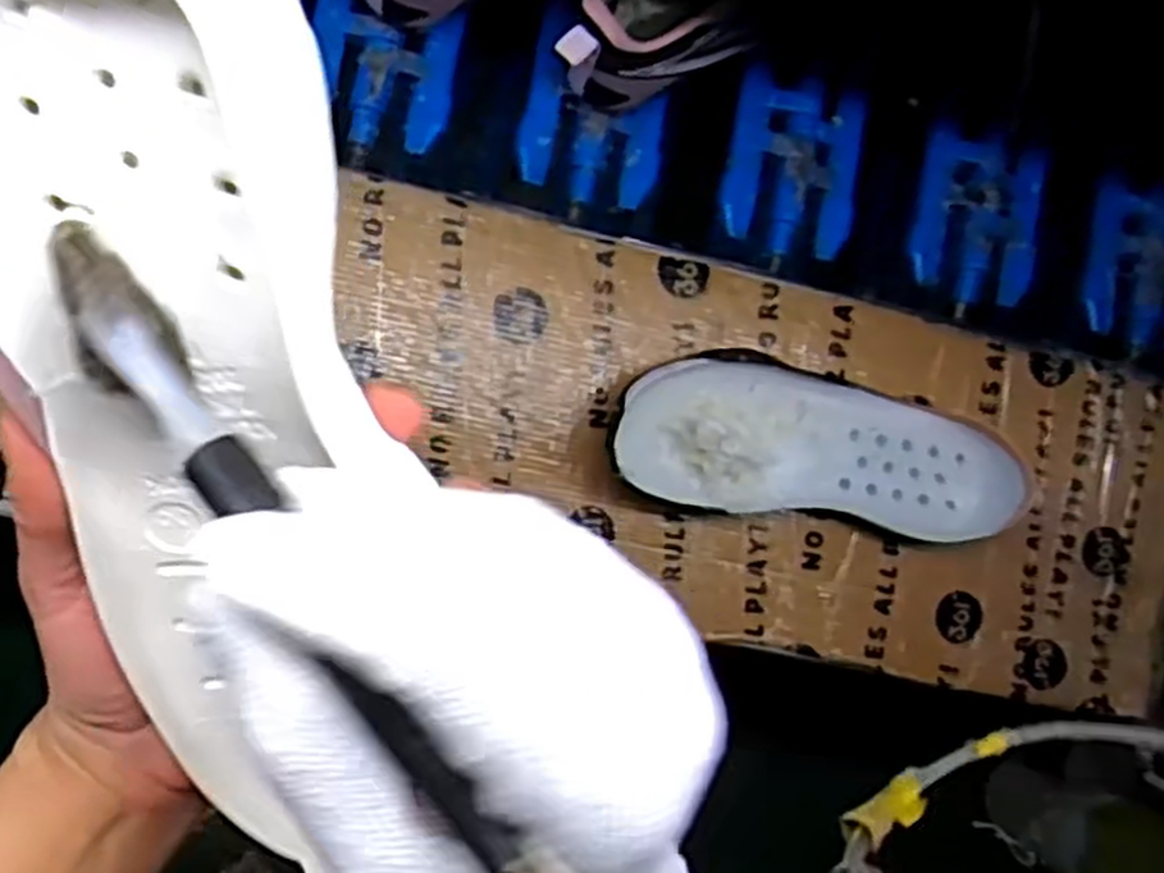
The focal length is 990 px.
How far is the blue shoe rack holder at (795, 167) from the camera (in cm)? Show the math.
Endpoints: (815, 81), (775, 268)
Actual size: about 12.6 cm
Size in pixels = sqrt((815 - 775)^2 + (268 - 81)^2) = 191 px
Distance = focal length * actual size / size in pixels = 990 * 12.6 / 191 = 65.3 cm
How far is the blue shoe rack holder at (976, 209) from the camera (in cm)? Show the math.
Endpoints: (955, 131), (955, 316)
Actual size: about 12.6 cm
Size in pixels = 316 - 131 = 185 px
Distance = focal length * actual size / size in pixels = 990 * 12.6 / 185 = 67.4 cm
